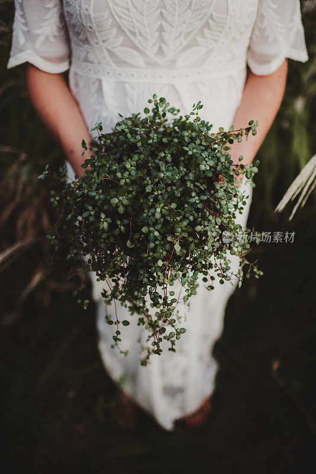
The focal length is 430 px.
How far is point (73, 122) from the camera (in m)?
0.755
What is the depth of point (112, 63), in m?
0.714
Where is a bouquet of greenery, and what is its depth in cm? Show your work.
Position in the image: (153, 215)
Opposite edges: (125, 352), (177, 111)
Size in pixels = sqrt((177 - 125)**2 + (352 - 111)**2) = 247 px
Physical size ~ 36.0 cm
Distance from the camera = focal length * physical size / size in pixels = 430 * 36.0 / 247 = 62.7 cm
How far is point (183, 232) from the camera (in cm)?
60.3
